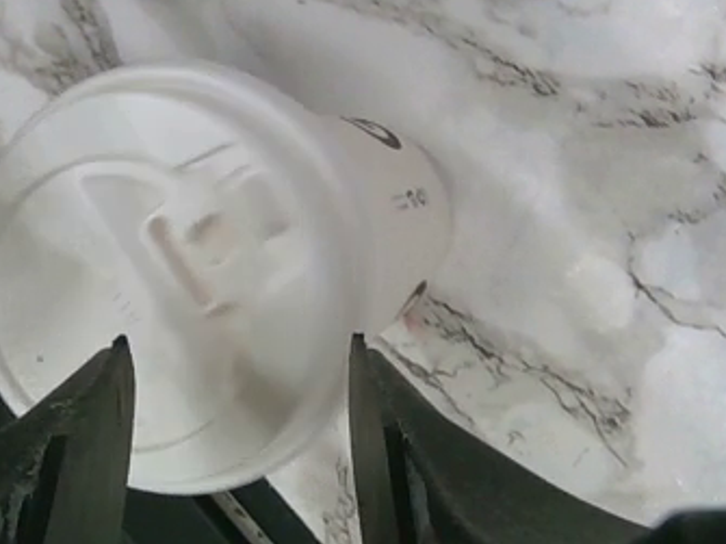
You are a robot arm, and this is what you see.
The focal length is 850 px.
Input: Give me the depth of the spot at pixel 432,488. Use inches.
Output: 3.4 inches
Input: Estimate the true distance between the spot at pixel 432,488 and the spot at pixel 79,126. Use inches.
Output: 4.2 inches
Input: What's the z-distance of the spot at pixel 79,126 from the camera in inches?
Output: 6.2 inches
